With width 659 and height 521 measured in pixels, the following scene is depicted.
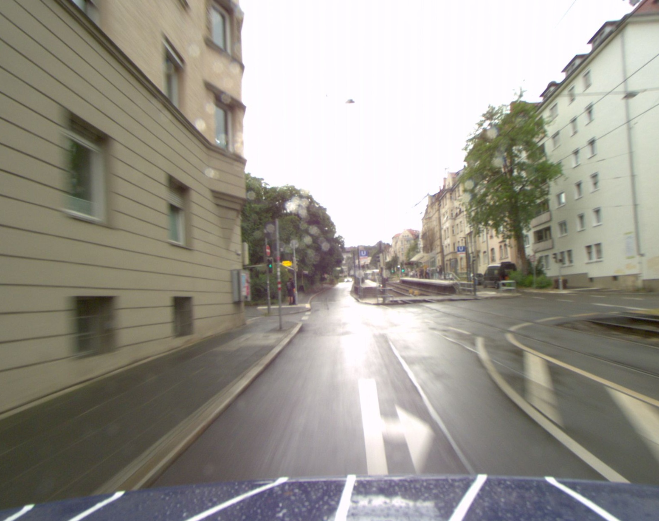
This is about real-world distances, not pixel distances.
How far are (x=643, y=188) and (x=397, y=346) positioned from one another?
84.0ft

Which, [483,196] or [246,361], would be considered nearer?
[246,361]

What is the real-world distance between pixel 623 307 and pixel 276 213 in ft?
141

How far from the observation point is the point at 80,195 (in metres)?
6.89

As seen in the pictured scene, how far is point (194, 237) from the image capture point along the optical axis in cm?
1016

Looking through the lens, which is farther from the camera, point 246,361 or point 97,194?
point 246,361

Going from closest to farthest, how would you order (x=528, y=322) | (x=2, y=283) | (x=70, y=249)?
(x=2, y=283), (x=70, y=249), (x=528, y=322)

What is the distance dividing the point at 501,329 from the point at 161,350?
8515mm

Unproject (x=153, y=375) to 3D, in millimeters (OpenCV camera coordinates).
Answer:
(-3055, 2018, 6846)

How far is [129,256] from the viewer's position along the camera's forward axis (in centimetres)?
728

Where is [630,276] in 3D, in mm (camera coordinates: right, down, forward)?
(21198, 1138, 25861)

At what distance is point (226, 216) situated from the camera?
12.2 m

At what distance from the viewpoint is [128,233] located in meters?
7.31

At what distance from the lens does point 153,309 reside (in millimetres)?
7885

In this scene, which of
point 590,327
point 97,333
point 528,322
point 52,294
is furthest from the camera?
point 528,322

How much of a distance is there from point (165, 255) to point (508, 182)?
31.2m

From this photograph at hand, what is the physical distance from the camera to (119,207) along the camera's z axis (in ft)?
23.5

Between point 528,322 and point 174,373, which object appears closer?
point 174,373

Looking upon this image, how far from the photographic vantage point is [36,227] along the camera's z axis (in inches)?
209

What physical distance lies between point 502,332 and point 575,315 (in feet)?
14.4

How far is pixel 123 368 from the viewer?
22.3 ft

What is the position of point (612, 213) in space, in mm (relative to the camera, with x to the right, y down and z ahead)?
(21083, -3407, 27737)

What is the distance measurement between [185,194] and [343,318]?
901 centimetres
